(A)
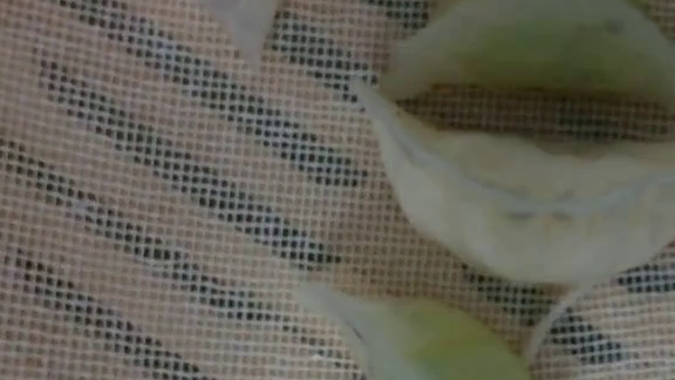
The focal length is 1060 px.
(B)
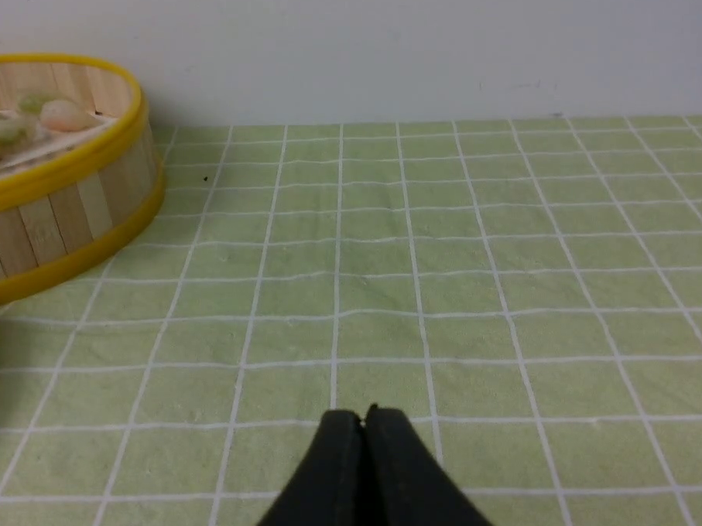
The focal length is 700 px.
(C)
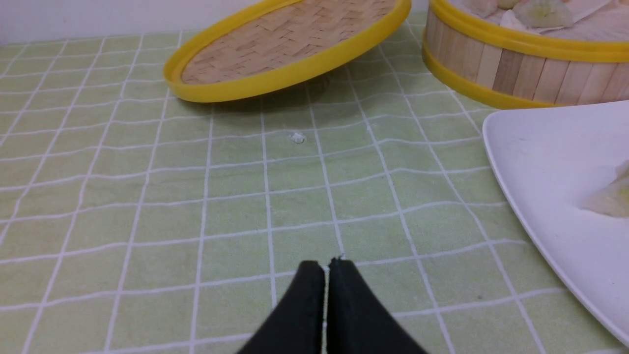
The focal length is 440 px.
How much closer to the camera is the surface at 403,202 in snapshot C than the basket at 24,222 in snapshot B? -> 65 millimetres
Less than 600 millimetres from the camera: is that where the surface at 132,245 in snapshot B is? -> Yes
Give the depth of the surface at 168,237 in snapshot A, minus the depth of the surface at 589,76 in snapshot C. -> -198 millimetres
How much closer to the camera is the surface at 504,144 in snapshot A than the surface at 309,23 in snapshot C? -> 359 millimetres
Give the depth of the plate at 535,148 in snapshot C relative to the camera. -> 359 millimetres
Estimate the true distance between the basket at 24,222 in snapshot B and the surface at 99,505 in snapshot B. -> 180 millimetres
